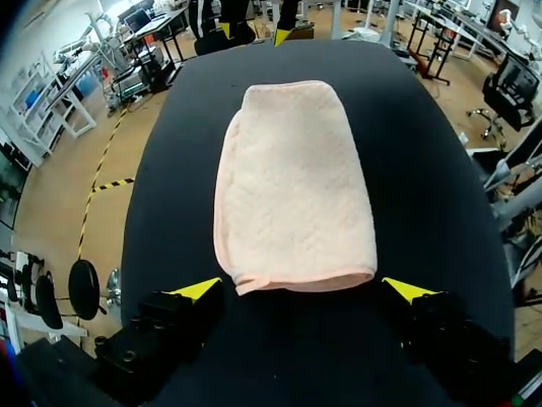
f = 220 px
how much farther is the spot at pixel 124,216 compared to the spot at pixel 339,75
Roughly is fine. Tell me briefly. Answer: 76 cm.
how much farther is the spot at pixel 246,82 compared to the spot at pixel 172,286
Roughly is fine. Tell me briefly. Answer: 17 cm.
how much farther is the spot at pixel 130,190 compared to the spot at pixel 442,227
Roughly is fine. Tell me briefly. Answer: 101 cm.
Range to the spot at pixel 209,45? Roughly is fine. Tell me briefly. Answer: The depth is 133 cm.
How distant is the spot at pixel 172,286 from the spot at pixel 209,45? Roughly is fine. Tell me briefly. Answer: Approximately 177 cm.
